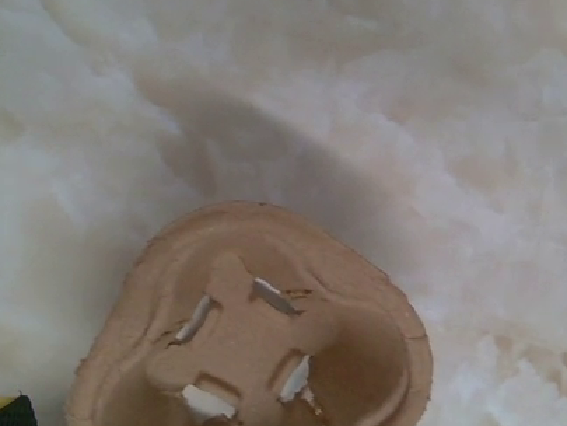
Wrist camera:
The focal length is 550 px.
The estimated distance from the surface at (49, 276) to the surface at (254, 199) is eight centimetres.
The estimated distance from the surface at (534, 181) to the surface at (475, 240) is four centimetres.
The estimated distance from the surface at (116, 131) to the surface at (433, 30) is thirteen centimetres.
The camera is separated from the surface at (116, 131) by twenty centimetres.
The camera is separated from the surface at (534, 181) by twenty-four centimetres.
